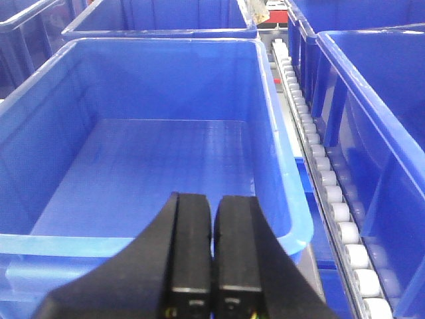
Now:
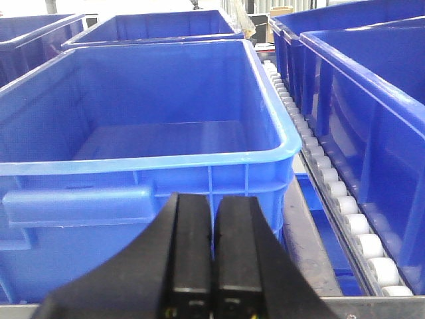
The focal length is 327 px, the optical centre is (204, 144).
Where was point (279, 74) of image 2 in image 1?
[290, 59]
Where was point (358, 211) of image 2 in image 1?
[359, 241]
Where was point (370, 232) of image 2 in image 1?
[370, 267]
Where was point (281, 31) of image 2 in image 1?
[297, 21]
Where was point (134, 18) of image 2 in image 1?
out of view
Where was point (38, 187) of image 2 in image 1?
[41, 262]
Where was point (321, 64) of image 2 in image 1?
[336, 79]
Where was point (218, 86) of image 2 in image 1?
[226, 86]
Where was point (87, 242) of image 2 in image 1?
hidden
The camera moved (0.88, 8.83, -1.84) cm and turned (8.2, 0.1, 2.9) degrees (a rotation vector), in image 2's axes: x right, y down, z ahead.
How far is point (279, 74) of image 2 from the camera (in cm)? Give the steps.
In image 1: (290, 59)
Lens distortion: small
With the camera's turn undone = (290, 59) rotated by (-8.2, -0.1, -2.9) degrees = (284, 103)
Disparity in y = 103 − 74 = 29 px
Pixels from centre = 103 − 144 = -41 px
Depth = (focal length × move down − pixels from centre × move ahead) ÷ disparity = (327 × 8.83 − (-41) × (-1.84)) ÷ 29 = (2887.41 − 75.44) ÷ 29 = 2811.97 ÷ 29 = 97.0 cm
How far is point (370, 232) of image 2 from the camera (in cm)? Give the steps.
In image 1: (370, 267)
Lens distortion: small
With the camera's turn undone = (370, 267) rotated by (-8.2, -0.1, -2.9) degrees = (388, 314)
Disparity in y = 314 − 232 = 82 px
Pixels from centre = 314 − 144 = 170 px
Depth = (focal length × move down − pixels from centre × move ahead) ÷ disparity = (327 × 8.83 − 170 × (-1.84)) ÷ 82 = (2887.41 − (-312.8)) ÷ 82 = 3200.21 ÷ 82 = 39.0 cm
